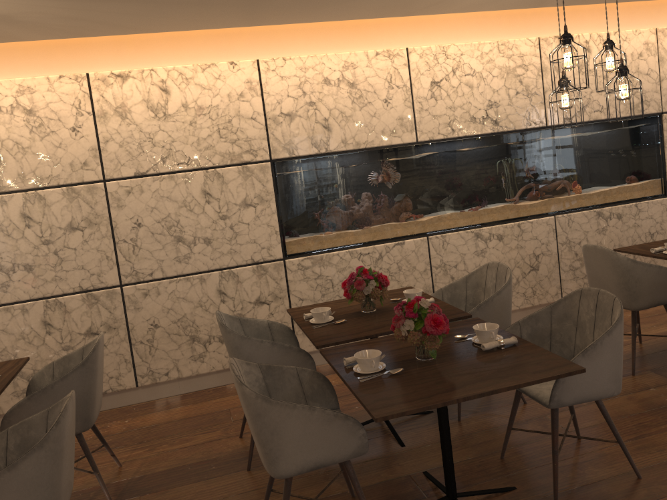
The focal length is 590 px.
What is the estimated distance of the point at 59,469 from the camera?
226 centimetres

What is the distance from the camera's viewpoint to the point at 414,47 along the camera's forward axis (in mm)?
4805

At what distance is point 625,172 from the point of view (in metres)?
5.48

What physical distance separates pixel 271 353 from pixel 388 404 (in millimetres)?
1151

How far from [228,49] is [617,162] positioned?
365cm

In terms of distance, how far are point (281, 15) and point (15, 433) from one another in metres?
2.84

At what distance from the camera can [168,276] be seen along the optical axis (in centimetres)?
453

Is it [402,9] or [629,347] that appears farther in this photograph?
[629,347]

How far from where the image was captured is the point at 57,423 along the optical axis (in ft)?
7.32

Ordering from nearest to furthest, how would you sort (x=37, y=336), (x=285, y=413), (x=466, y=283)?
(x=285, y=413) < (x=466, y=283) < (x=37, y=336)

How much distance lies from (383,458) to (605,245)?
332 cm

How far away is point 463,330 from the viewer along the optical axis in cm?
307

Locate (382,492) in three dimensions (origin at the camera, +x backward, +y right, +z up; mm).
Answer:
(-3020, 244, -1204)

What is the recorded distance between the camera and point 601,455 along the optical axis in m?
3.10

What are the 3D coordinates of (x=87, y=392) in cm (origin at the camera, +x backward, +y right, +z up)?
(-312, -128, -73)

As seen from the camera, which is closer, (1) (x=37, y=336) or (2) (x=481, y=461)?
(2) (x=481, y=461)

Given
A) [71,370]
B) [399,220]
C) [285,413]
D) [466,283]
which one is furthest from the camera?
[399,220]

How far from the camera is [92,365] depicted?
3.14m

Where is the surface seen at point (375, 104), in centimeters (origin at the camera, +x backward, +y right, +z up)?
(-478, 35, 119)

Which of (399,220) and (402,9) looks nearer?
(402,9)

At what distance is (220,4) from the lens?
3.41 metres

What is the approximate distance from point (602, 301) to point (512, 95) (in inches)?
106

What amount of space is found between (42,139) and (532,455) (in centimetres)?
378
